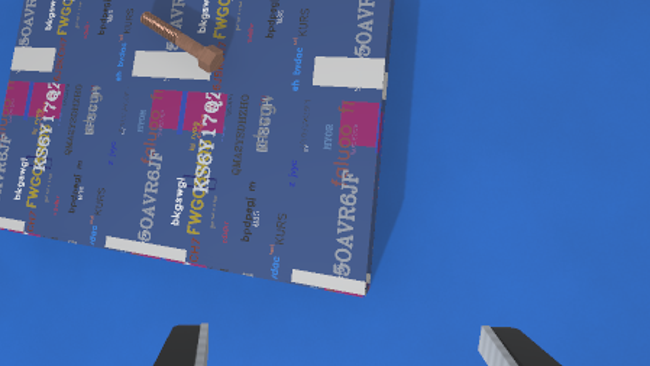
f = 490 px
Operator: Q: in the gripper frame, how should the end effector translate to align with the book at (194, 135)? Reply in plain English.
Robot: Shift 0.04 meters to the left and 0.02 meters up.
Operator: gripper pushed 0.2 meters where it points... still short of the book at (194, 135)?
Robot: no
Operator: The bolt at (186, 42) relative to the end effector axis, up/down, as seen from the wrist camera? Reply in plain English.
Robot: It's 0.06 meters up.
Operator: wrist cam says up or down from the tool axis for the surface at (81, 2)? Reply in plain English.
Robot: That's a move up.
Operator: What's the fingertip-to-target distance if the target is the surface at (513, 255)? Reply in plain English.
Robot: That's about 0.10 meters.
